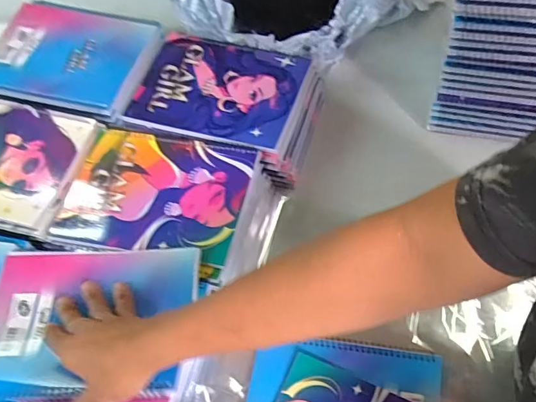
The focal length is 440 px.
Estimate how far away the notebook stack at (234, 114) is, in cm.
56.9
